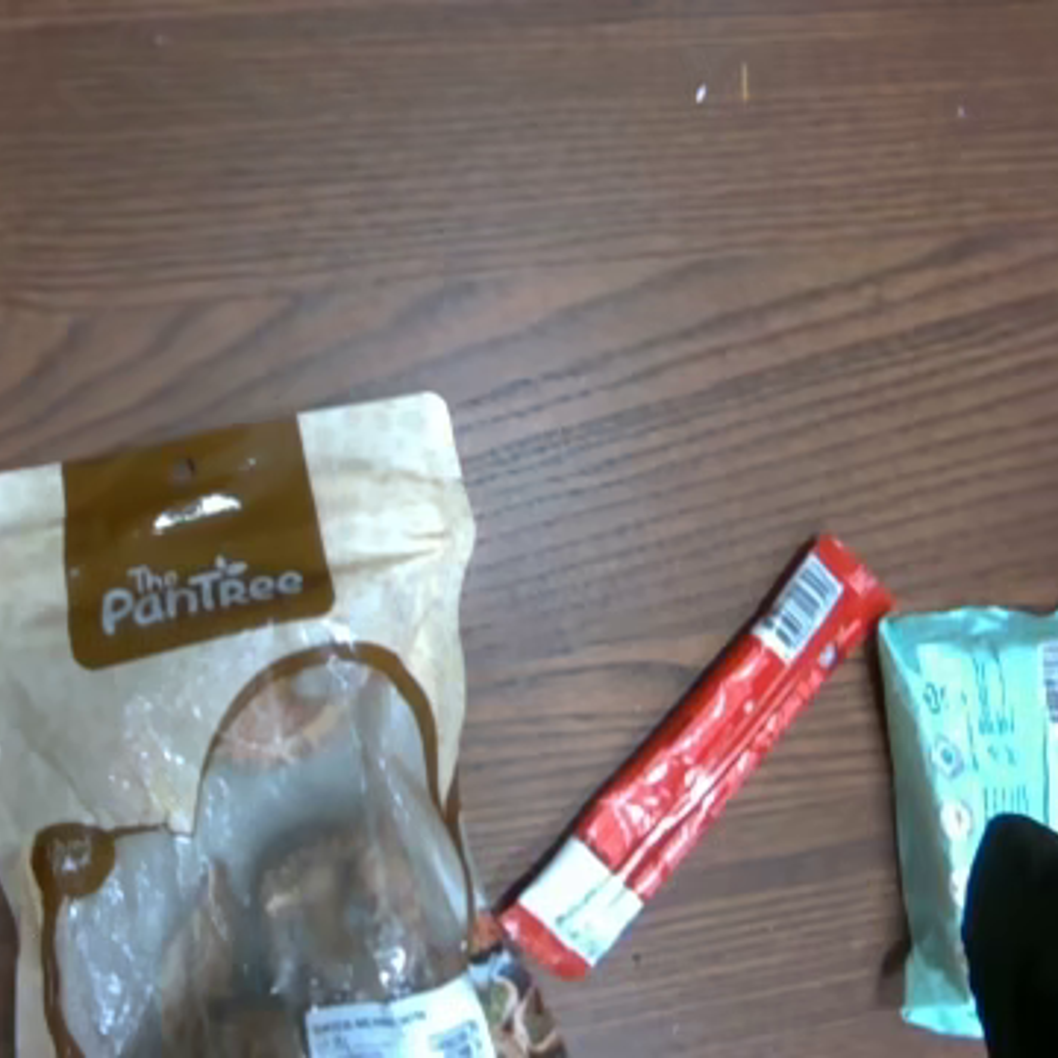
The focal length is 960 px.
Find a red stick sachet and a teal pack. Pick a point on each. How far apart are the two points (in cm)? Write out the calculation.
Red stick sachet: at (662, 797), depth ~ 28.7 cm
Teal pack: at (994, 674), depth ~ 29.6 cm
Difference across the image ~ 11.2 cm
Depth difference = 29.6 - 28.7 = 0.9 cm
Straight-line distance = sqrt(difference across the image**2 + depth difference**2) = sqrt(11.2**2 + 0.9**2) = 11.2 cm
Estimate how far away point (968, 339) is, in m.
0.33
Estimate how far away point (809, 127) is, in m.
0.32
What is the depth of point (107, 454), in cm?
28.0
